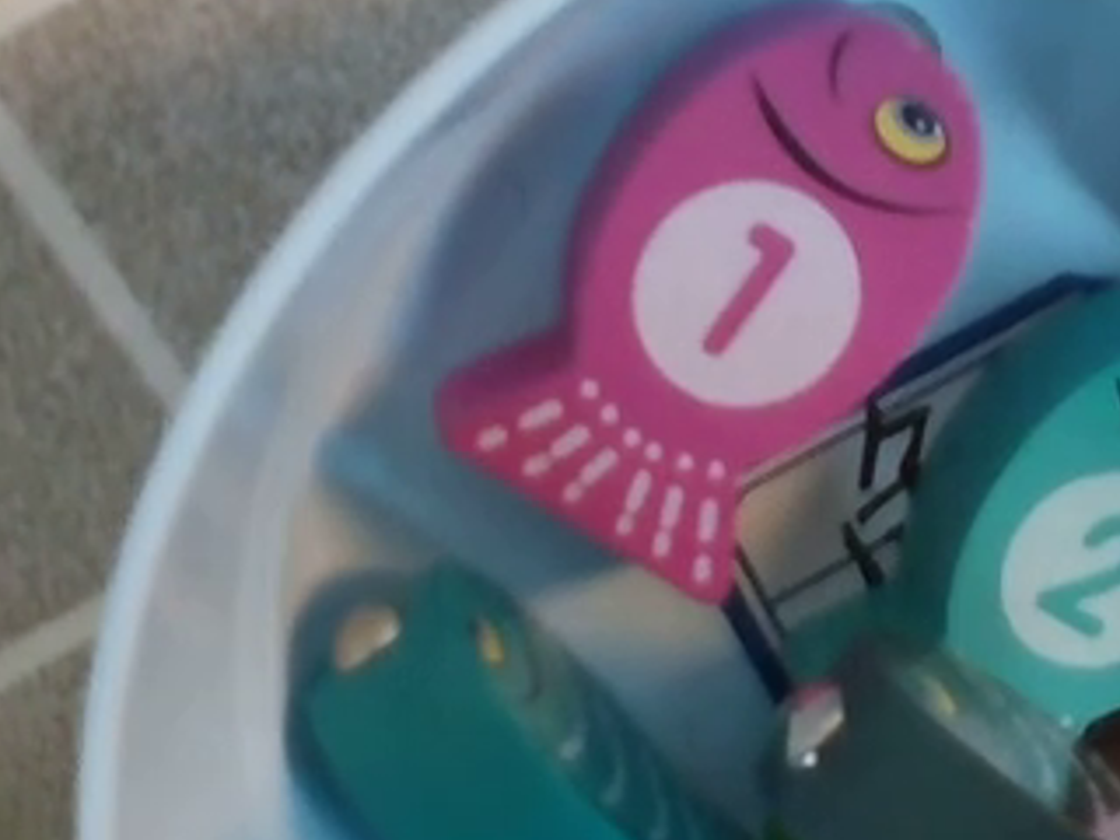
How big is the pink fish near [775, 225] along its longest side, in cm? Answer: About 4 cm.
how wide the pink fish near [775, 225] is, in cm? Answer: About 2 cm.
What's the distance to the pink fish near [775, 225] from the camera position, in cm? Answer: About 14 cm.
